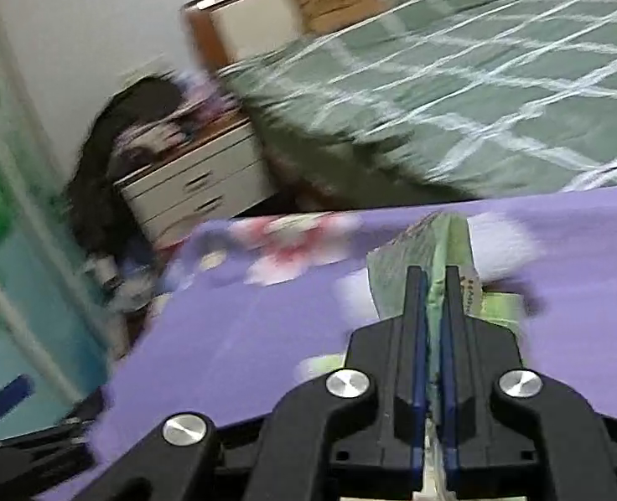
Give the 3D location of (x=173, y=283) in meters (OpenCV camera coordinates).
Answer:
(-0.168, 0.045, 0.629)

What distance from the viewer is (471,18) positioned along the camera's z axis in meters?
1.989

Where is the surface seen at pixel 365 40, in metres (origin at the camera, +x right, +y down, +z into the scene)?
(0.223, -0.877, 2.029)

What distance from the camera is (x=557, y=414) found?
0.224 feet

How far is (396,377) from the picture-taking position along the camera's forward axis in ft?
0.287

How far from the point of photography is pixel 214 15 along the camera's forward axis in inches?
86.06

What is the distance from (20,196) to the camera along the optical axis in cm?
155.4

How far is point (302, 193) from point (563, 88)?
42.06 inches

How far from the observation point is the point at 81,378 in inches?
55.54

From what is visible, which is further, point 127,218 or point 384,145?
point 127,218

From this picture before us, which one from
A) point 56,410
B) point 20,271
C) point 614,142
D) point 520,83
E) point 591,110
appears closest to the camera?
point 614,142

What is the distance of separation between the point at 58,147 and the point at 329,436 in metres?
2.532

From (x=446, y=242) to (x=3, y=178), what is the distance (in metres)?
1.734

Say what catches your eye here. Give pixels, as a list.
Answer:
- crumpled green wrapper (426,258)

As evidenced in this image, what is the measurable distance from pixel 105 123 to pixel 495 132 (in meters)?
1.605

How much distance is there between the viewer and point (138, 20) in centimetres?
215.1

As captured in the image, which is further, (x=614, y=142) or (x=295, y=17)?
(x=295, y=17)

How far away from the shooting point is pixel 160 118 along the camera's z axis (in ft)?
6.620
